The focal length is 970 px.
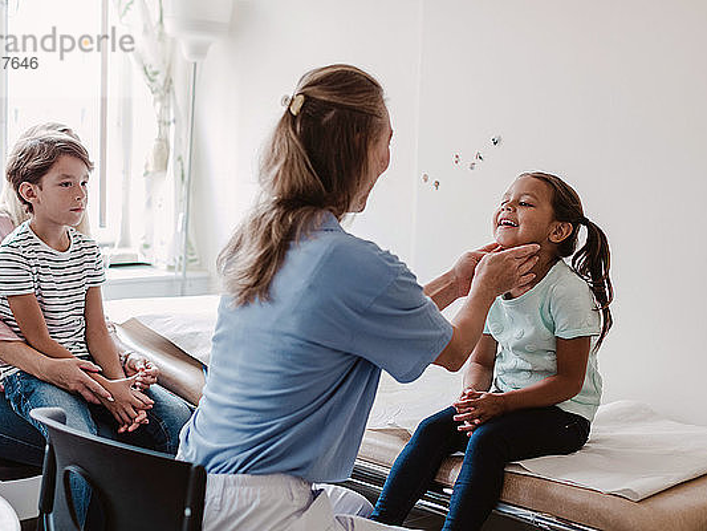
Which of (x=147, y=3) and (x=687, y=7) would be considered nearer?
(x=687, y=7)

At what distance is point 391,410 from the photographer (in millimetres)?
2291

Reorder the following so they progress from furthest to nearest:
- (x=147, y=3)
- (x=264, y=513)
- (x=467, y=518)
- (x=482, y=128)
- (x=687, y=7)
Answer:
(x=147, y=3), (x=482, y=128), (x=687, y=7), (x=467, y=518), (x=264, y=513)

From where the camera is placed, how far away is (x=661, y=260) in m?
2.55

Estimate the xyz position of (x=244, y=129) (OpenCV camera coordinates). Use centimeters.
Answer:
(-43, -54, 385)

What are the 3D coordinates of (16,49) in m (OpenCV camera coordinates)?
(-1.32, -0.84, 3.76)

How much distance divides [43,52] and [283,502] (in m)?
3.00

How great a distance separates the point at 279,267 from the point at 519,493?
0.76 meters

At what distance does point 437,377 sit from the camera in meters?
2.67

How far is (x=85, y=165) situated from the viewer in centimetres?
218

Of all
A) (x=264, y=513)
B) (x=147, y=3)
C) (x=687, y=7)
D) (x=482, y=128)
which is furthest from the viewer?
(x=147, y=3)

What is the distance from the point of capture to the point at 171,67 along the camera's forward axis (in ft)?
13.3

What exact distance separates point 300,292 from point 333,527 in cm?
35

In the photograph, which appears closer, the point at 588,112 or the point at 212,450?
the point at 212,450

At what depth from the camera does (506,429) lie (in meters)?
1.90

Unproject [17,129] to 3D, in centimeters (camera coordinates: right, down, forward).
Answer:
(-133, -54, 381)

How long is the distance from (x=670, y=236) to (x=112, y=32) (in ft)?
8.24

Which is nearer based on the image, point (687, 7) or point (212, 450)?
point (212, 450)

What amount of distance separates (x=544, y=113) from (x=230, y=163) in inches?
62.0

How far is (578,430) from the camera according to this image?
6.54ft

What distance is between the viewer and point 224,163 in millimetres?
3969

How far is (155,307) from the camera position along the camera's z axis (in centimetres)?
303

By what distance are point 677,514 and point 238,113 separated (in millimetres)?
2608
